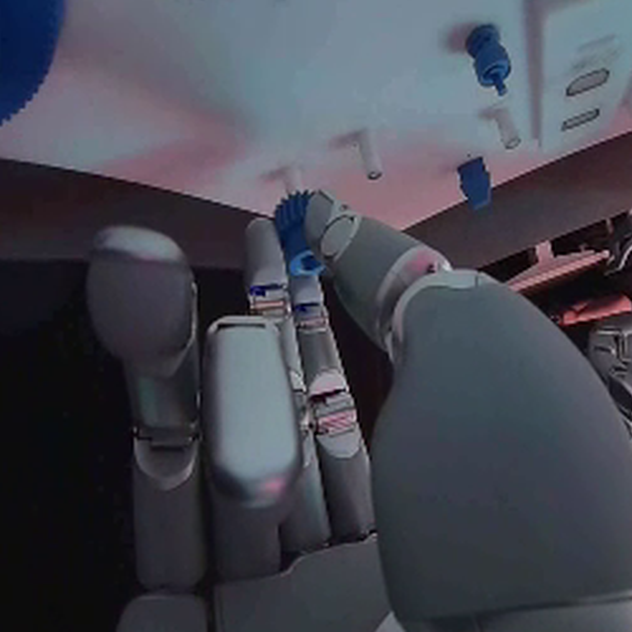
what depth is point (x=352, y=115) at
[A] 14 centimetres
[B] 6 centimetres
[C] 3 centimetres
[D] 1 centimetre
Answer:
A
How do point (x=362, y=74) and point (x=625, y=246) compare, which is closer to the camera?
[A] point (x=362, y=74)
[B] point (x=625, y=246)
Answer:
A
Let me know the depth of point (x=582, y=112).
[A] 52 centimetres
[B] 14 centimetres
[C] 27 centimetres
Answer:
B
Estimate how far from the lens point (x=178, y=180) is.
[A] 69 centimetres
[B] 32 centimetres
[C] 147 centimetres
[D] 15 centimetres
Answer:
D
